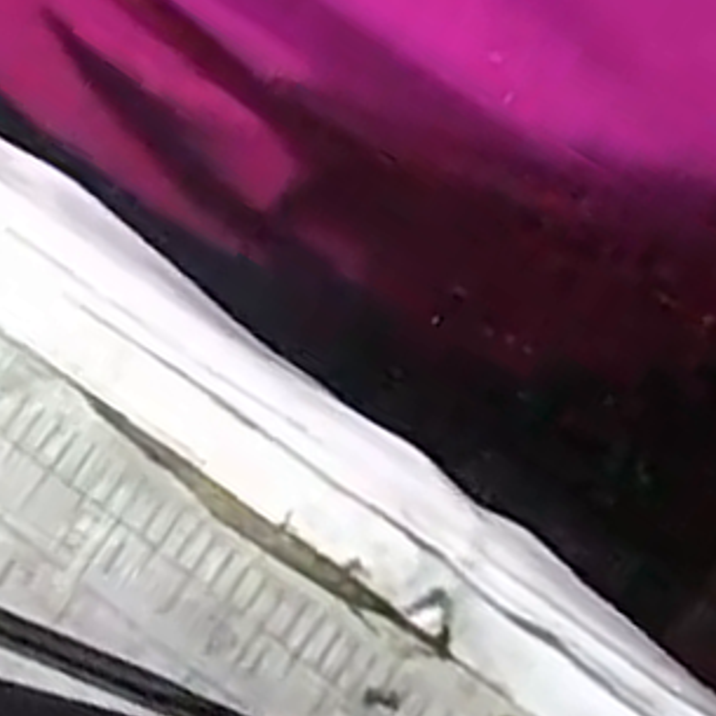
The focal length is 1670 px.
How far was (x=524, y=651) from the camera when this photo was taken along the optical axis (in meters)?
0.25

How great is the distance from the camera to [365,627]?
0.816ft

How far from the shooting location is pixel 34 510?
0.805 feet

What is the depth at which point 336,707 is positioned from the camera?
246 millimetres

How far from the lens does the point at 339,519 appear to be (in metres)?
0.25

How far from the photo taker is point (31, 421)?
0.811ft

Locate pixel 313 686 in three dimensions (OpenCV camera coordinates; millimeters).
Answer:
(-7, 47, 246)

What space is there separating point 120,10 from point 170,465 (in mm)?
114

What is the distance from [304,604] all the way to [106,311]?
2.05 inches

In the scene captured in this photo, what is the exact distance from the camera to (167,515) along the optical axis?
247mm

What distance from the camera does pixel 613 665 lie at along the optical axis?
0.25 m

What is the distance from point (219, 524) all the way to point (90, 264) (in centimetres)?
4.4

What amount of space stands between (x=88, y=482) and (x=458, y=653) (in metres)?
0.06

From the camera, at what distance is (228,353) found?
0.25 meters

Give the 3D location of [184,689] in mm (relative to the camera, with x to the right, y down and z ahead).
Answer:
(-25, 47, 245)

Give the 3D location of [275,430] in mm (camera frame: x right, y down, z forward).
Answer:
(-12, 11, 250)

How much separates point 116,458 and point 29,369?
0.73 inches
